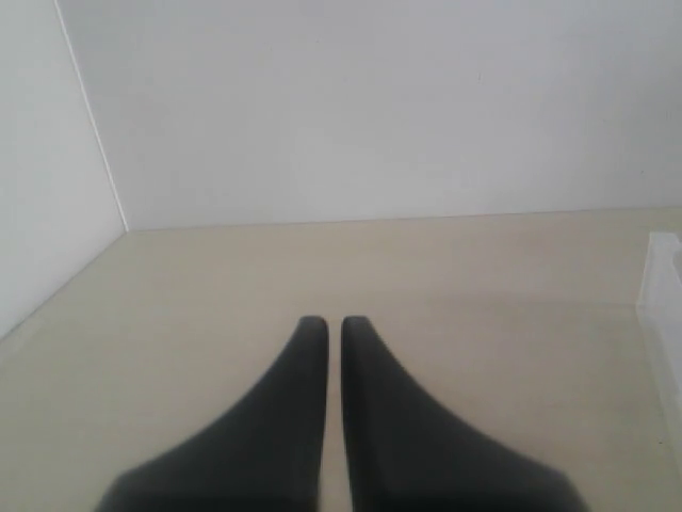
How much more remote from the camera is the spot at (43, 165) than the spot at (600, 294)?
Answer:
around 8.9 cm
Find the distance between the spot at (134, 110) and the camera.
Answer:
around 62.7 cm
Which of these two is further from the camera: the spot at (184, 369), the spot at (101, 98)?
Answer:
the spot at (101, 98)
Estimate the distance that separates the spot at (98, 405) and the spot at (600, 294).
Answer:
around 43.3 cm
Find the distance between the spot at (255, 364) and the camera.
Answer:
around 43.8 cm
How far from the camera would you say the spot at (98, 405) is?
Answer:
around 41.2 cm
The spot at (184, 369) to the spot at (101, 98), how far?
Answer:
around 36.1 cm
